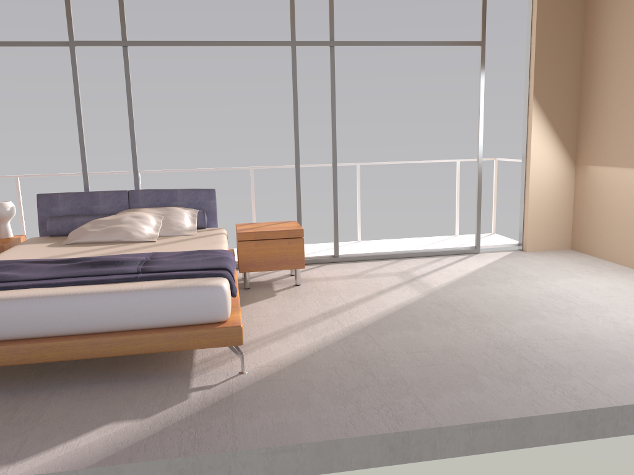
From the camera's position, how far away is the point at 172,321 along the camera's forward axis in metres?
3.29

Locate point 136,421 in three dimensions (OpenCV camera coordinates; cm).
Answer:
(-93, 95, 283)

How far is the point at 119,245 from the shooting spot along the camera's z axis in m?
4.62

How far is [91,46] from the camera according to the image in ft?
17.9

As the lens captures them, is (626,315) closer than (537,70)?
Yes

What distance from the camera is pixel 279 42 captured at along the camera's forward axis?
18.9ft

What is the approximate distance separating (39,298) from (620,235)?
18.0ft

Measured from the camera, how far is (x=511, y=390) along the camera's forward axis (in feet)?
10.0

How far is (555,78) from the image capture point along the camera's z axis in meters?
6.23

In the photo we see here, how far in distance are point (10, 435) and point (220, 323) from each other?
1.22 metres

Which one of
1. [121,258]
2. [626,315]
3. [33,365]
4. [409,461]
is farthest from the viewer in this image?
[626,315]

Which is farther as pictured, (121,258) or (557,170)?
(557,170)

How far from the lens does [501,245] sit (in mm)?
6673

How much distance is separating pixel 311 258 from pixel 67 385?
3.39 metres

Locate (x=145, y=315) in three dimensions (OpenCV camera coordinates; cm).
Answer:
(-101, 46, 325)

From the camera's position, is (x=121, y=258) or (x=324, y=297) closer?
(x=121, y=258)

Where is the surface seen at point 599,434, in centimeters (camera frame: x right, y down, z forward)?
(147, 103, 286)

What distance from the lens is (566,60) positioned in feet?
20.4

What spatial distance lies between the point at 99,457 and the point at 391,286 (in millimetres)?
3248

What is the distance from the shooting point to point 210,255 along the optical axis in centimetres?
395

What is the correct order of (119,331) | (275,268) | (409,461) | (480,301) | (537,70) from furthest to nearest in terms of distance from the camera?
(537,70), (275,268), (480,301), (119,331), (409,461)

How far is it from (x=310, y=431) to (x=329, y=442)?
124 mm

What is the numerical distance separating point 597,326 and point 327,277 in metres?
2.54
